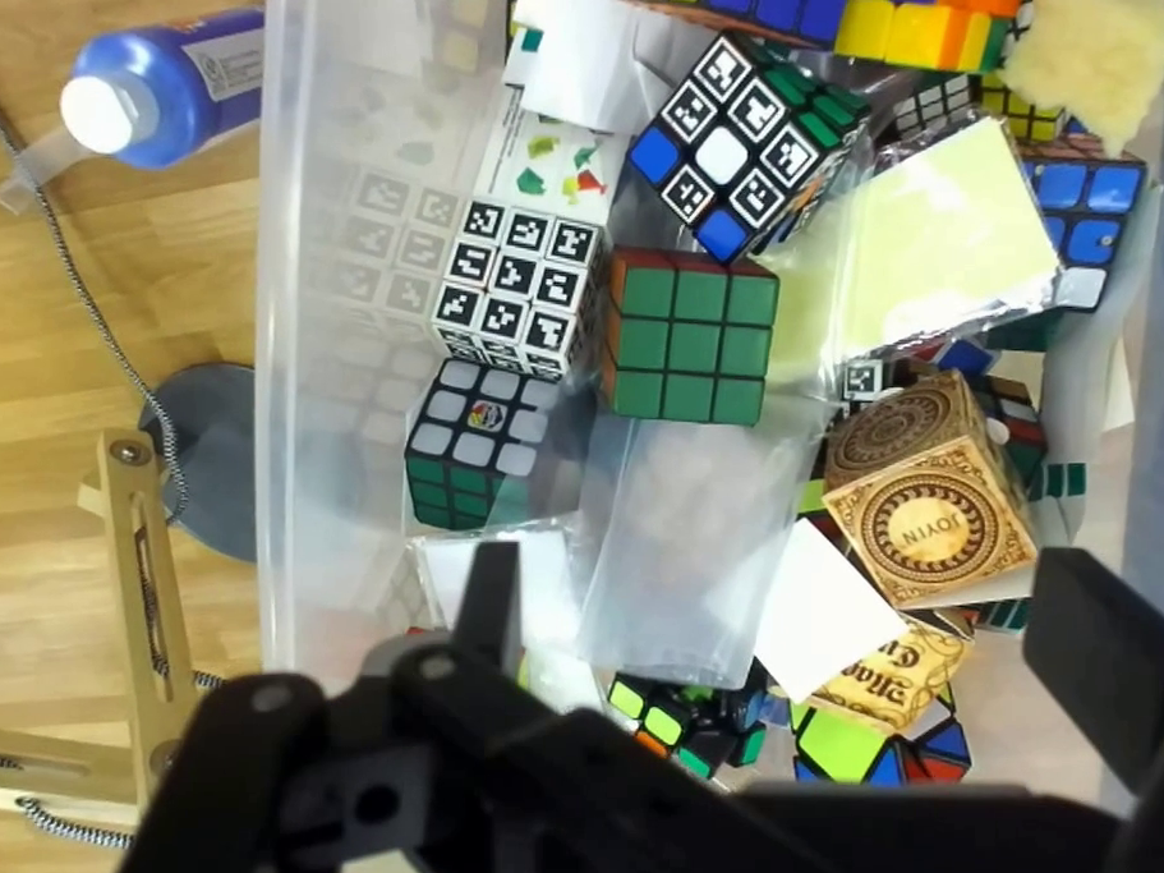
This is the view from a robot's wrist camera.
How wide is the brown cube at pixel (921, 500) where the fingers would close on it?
61 mm.

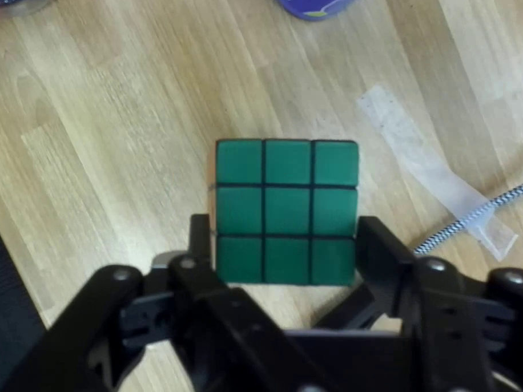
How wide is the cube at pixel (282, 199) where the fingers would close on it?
57 mm.

